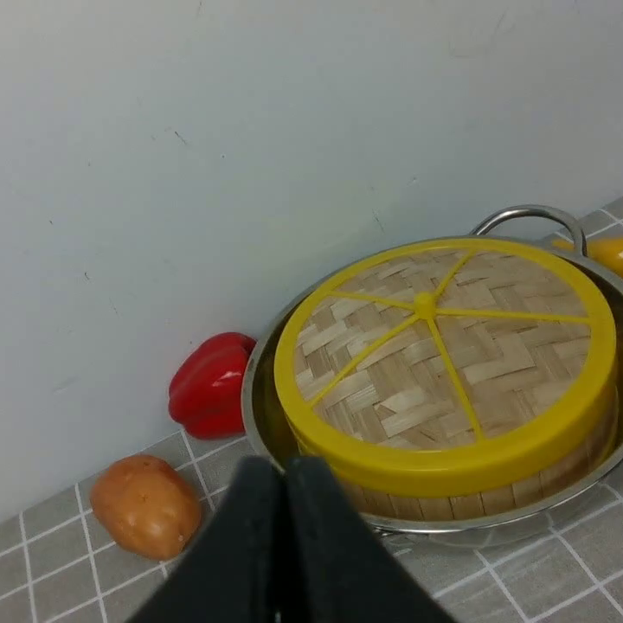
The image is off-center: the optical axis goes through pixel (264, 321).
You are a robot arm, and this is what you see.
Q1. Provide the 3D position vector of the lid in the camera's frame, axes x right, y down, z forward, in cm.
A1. [10.8, 2.6, 47.0]

